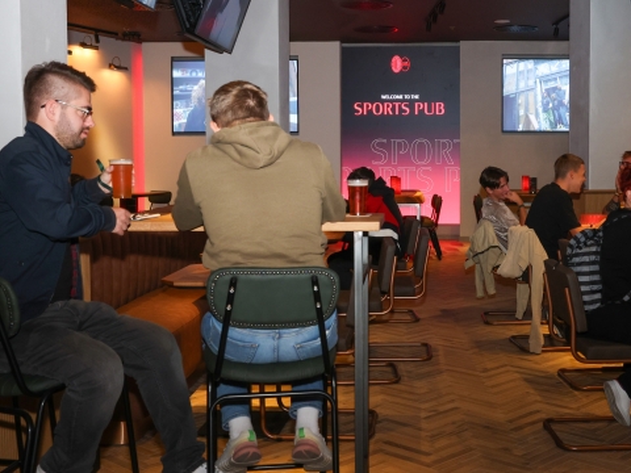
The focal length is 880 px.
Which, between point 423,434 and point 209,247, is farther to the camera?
point 423,434

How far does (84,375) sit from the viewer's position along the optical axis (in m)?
2.66

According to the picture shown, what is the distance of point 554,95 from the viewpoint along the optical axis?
14.1 metres

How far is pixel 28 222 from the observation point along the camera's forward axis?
2.74 m

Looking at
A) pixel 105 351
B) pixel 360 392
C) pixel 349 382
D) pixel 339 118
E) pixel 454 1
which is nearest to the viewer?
pixel 105 351

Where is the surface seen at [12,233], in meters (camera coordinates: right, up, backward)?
(-0.95, 0.01, -2.82)

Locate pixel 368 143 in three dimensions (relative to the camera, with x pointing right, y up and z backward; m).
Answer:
(0.88, 1.54, -14.57)

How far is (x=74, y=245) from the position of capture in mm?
3102

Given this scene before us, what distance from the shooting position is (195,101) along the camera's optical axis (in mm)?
14289

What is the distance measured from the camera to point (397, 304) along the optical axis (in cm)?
822

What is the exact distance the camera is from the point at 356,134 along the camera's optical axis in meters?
14.6

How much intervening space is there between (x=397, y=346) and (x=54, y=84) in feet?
12.7

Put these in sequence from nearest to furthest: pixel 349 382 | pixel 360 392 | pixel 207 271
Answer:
pixel 360 392 → pixel 207 271 → pixel 349 382

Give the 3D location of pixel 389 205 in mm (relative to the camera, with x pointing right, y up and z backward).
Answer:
(592, 246, -6999)

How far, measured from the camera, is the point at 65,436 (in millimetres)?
2684

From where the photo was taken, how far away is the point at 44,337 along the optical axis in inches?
108

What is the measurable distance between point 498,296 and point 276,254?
19.9 feet

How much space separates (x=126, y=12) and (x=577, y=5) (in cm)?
519

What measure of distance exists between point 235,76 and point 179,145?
7.10 metres

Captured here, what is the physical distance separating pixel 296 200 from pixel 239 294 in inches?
15.0

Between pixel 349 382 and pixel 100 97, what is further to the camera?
pixel 100 97

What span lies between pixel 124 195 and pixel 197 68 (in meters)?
11.1

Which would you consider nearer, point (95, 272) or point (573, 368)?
point (95, 272)
